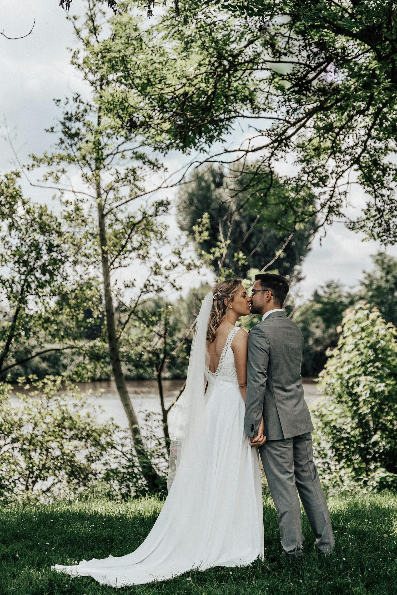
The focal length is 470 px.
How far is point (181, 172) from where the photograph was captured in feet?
22.3

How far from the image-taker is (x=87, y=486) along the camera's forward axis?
795 centimetres

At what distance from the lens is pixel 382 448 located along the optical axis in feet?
25.5

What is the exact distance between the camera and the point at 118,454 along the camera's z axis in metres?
8.12

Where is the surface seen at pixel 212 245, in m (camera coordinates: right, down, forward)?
(0.80, -2.93, 26.42)

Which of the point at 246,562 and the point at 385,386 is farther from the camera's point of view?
the point at 385,386

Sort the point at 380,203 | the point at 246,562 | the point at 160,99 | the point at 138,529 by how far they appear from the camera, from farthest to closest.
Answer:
1. the point at 380,203
2. the point at 160,99
3. the point at 138,529
4. the point at 246,562

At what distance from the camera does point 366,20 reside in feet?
13.5

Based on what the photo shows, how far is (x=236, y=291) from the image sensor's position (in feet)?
13.5

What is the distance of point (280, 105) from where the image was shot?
20.0 ft

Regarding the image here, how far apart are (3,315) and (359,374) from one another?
20.5ft

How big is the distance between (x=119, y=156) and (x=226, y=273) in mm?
2807

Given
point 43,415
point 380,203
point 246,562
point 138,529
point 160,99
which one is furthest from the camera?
point 43,415

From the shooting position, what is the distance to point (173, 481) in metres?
3.90

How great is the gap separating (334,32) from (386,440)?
607 centimetres

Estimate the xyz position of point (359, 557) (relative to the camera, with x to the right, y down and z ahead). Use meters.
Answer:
(1.21, 1.96, 3.54)

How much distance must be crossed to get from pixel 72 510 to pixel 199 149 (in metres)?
4.75

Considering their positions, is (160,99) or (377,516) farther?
(160,99)

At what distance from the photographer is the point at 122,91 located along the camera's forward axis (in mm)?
6254

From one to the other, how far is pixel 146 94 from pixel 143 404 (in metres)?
13.8

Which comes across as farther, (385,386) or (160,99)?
(385,386)

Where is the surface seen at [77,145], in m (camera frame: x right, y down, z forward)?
(-2.16, -2.72, 8.37)

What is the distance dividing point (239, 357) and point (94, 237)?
5.55 m
